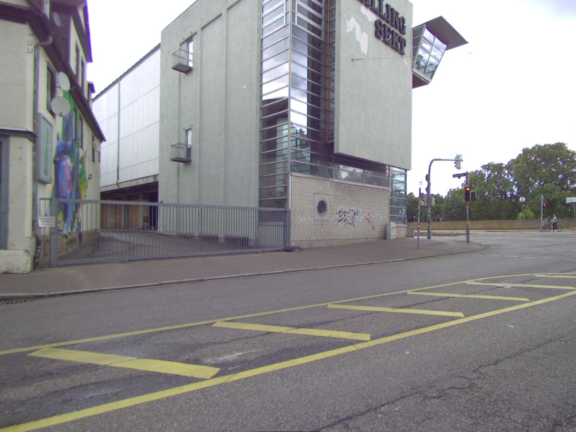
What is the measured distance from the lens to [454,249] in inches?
646

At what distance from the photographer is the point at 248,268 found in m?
10.7

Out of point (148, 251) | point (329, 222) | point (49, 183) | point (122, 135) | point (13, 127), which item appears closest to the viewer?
point (13, 127)

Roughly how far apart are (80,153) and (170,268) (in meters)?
11.3

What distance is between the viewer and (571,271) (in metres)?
9.32

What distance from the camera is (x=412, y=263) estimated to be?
11628mm

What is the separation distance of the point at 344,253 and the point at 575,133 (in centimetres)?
4021

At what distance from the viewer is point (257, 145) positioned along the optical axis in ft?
63.4

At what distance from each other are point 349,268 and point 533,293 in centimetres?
480

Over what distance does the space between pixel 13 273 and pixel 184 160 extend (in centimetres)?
1654

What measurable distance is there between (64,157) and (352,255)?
40.0ft

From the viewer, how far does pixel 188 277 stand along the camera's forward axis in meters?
9.32

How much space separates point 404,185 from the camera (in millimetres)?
25847

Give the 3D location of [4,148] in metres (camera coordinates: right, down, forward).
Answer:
(-7.44, -1.69, 9.38)

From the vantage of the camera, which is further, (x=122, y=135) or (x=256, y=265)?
(x=122, y=135)

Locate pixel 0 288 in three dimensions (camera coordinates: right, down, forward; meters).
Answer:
(-6.11, 1.47, 7.57)

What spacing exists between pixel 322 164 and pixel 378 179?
19.1 ft

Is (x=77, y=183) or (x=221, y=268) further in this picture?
(x=77, y=183)

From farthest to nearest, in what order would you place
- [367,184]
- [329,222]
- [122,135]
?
[122,135] > [367,184] > [329,222]

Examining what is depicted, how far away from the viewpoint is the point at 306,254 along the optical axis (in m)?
14.5

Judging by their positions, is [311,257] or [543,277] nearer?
[543,277]

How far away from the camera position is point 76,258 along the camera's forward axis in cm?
1098

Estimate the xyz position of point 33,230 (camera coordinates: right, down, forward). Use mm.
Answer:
(-7226, 394, 10108)
